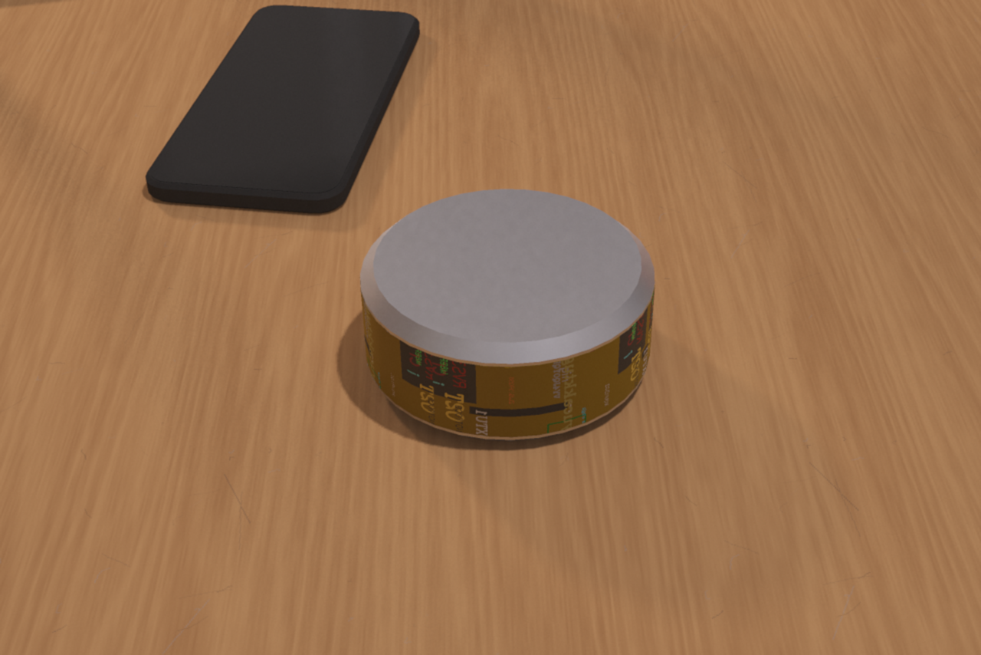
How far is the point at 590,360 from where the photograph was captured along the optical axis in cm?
38.0

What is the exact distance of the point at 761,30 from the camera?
0.60m

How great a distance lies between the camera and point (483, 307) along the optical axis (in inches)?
15.23

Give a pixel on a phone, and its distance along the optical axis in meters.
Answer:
(288, 111), 0.531 meters

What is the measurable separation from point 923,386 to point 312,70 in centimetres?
27.2

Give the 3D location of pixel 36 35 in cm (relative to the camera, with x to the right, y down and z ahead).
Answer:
(-19.5, -12.5, 60.4)

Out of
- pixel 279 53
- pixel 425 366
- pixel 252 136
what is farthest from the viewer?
pixel 279 53

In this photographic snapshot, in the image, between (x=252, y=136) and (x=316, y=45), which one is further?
(x=316, y=45)

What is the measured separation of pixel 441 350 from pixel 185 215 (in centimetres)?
15.3

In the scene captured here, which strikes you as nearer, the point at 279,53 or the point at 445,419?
the point at 445,419

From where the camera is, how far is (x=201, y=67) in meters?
0.58

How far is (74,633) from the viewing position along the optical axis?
34.2cm

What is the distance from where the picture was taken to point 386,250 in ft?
1.34

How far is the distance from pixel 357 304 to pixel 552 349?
94 millimetres

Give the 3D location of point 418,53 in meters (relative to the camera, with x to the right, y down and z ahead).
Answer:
(-0.030, -0.114, 0.587)

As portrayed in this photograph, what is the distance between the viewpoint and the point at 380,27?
58.8 centimetres

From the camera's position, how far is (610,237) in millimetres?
413

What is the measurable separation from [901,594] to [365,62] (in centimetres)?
31.3
